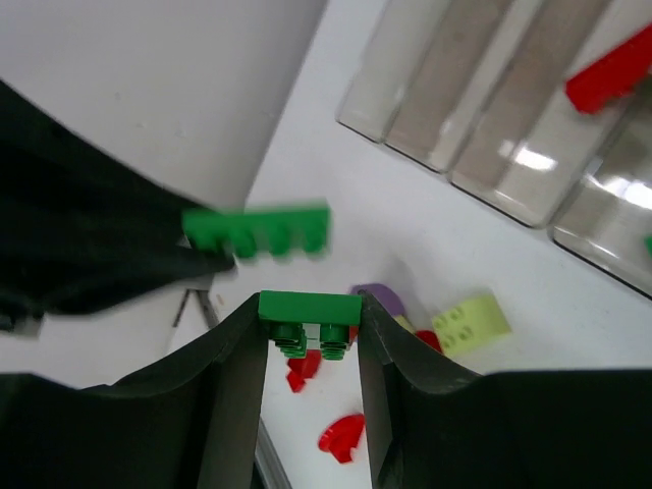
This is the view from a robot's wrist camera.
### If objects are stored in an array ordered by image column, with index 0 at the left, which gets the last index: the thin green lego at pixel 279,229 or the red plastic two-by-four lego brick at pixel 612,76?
the red plastic two-by-four lego brick

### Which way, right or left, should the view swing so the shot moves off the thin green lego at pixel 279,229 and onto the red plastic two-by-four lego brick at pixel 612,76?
right

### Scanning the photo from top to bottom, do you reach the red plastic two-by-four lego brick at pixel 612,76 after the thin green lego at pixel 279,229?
no

